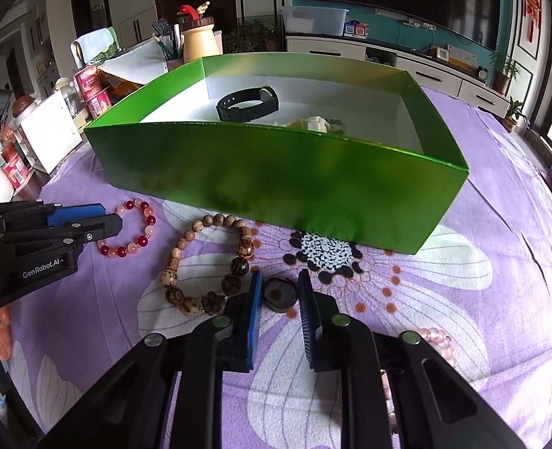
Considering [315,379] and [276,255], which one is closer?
[315,379]

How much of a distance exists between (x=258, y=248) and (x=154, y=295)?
0.247ft

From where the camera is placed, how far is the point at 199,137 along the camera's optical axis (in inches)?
4.41

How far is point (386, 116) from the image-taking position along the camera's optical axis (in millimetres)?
245

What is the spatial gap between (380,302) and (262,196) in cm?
9.4

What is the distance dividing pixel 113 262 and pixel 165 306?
0.063 meters

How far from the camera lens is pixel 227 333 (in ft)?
0.233

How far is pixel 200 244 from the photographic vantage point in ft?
0.493

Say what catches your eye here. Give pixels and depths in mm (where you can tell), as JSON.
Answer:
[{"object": "dark disc", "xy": [281, 294], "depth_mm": 126}, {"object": "brown bracelet", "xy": [207, 265]}]

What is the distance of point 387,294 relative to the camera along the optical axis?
0.396 feet

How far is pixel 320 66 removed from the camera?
225mm

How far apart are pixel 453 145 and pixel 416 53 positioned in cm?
188.9

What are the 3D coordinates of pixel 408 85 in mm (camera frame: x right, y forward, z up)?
(141, 183, 147)

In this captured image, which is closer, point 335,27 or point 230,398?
point 230,398

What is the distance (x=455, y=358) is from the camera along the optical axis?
0.088 m

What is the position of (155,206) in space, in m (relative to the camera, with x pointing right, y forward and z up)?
(-0.100, 0.172, 0.014)

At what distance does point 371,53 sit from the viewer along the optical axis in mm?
1309
